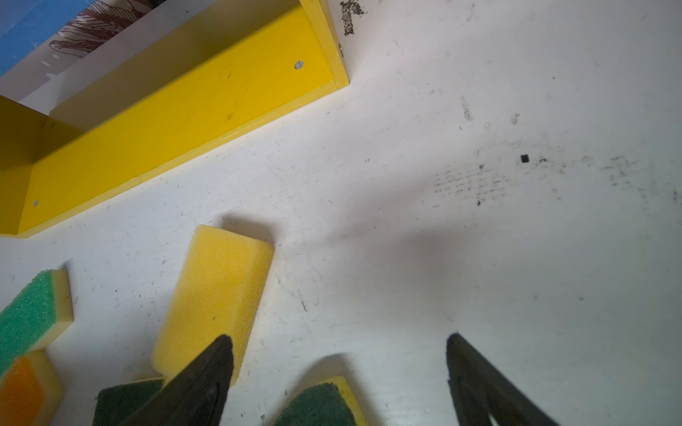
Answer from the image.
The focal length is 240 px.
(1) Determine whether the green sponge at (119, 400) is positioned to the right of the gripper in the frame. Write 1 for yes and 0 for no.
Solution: 0
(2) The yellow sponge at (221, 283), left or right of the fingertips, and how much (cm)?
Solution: From here, 9.3 cm left.
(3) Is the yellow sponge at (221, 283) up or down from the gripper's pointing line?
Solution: Shift down.
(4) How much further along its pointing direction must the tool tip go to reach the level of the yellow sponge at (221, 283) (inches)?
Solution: Estimated 3.3 in.
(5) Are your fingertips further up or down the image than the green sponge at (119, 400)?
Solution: In the image, the fingertips appear further up.
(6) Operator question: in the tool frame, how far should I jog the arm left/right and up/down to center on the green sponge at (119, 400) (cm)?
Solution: You'd move 18.3 cm left and 13.6 cm down.
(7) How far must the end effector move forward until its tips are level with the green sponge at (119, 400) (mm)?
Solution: Something like 52 mm.
